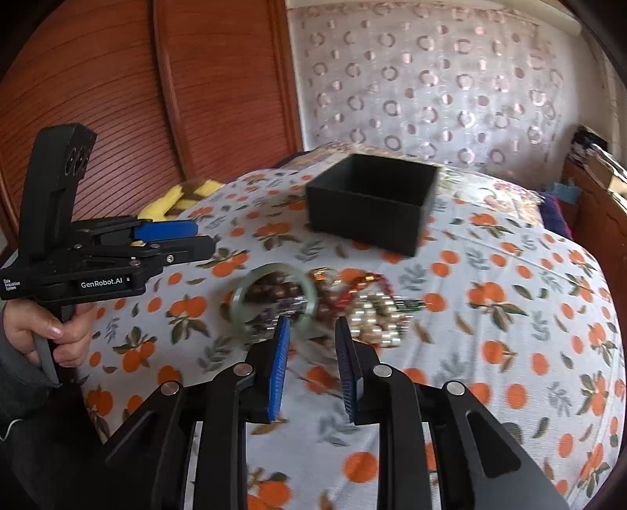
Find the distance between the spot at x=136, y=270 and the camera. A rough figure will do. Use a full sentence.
Measured from the camera, the spot at x=136, y=270 is 11 centimeters away.
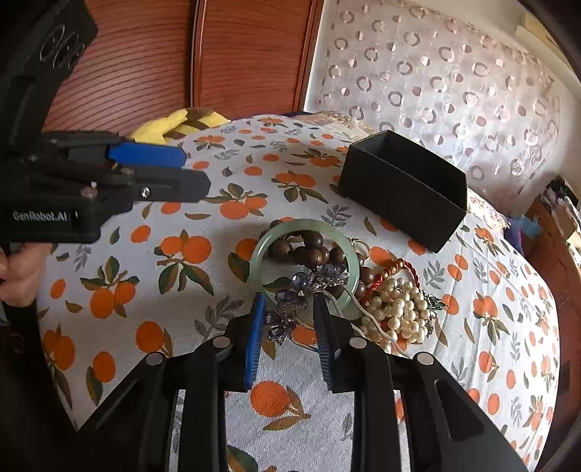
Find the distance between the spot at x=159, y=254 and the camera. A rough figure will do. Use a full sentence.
Measured from the camera, the spot at x=159, y=254 is 15 centimeters away.
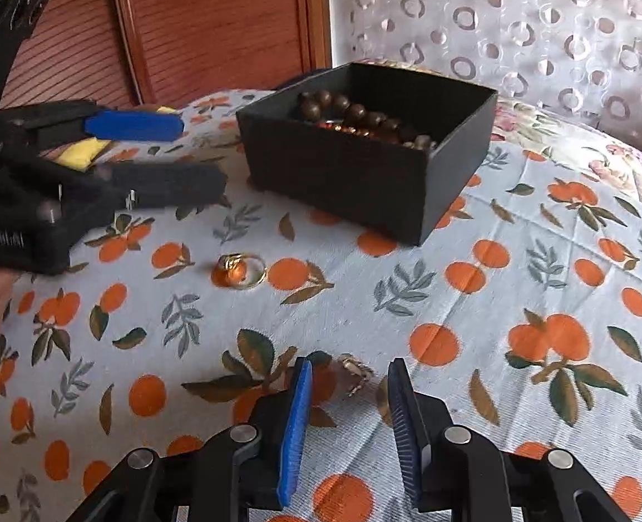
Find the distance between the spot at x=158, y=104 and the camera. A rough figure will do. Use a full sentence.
Measured from the camera, the spot at x=158, y=104 is 81 centimeters away.
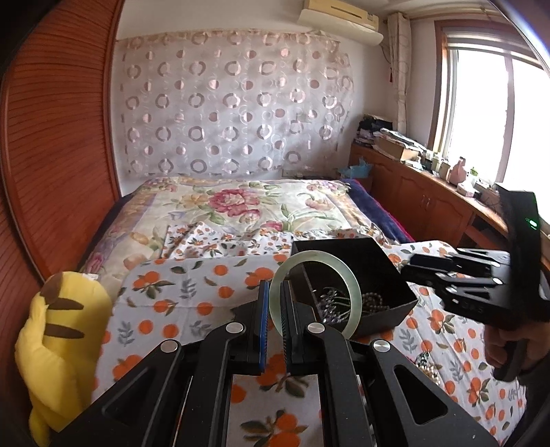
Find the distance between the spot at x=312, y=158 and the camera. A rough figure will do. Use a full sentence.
Measured from the camera, the spot at x=312, y=158 is 205 centimeters away.
